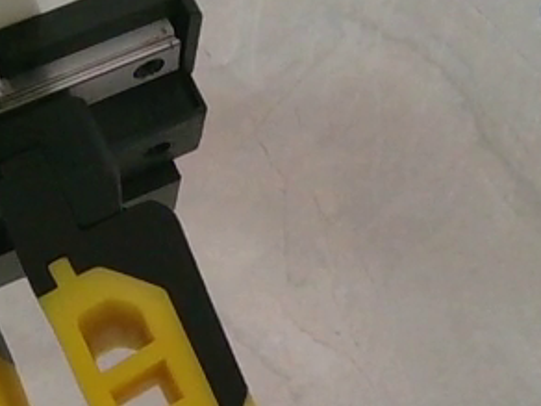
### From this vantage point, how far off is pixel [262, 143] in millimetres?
432 millimetres

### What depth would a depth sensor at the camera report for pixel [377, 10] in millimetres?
473 millimetres

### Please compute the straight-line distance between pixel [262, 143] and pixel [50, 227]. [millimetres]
326 millimetres

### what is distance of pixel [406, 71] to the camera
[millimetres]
458 millimetres

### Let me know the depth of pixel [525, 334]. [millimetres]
403 millimetres

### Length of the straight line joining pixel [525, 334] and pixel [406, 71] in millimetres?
167 millimetres

